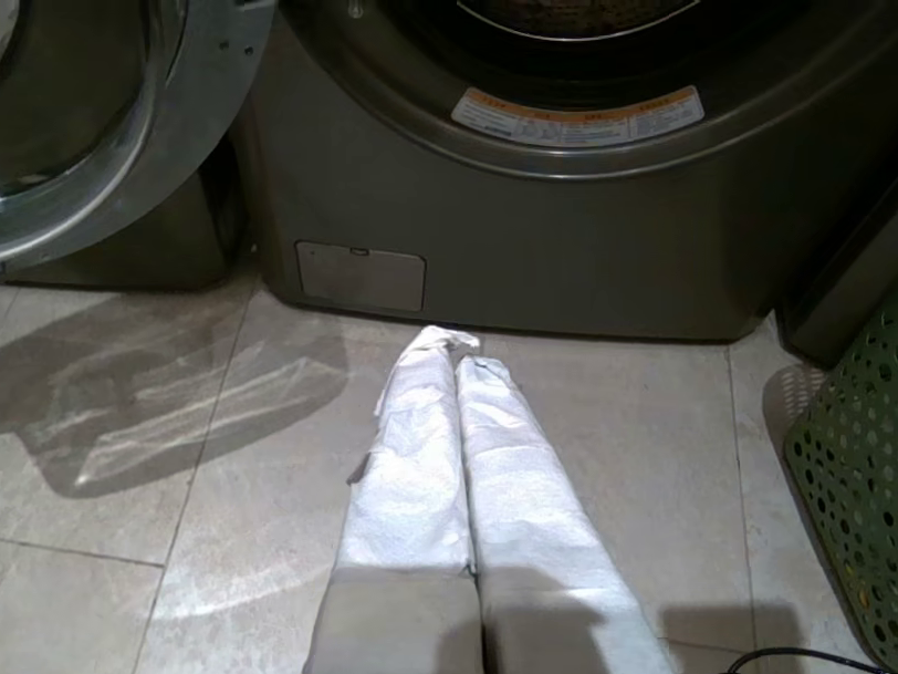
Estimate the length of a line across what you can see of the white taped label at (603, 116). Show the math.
Physical size ≈ 23.8 cm
Endpoints: (452, 118), (702, 116)
Apparent size = √((702 − 452)² + (118 − 116)²) = 250 px
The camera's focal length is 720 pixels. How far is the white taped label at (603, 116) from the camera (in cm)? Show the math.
Depth = focal length × physical size / apparent size = 720 × 23.8 / 250 = 68.5 cm
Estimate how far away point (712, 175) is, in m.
0.709
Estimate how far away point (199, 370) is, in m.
0.941
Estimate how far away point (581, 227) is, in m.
0.784
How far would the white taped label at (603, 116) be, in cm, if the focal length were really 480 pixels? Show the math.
Depth = focal length × physical size / apparent size = 480 × 23.8 / 250 = 45.7 cm
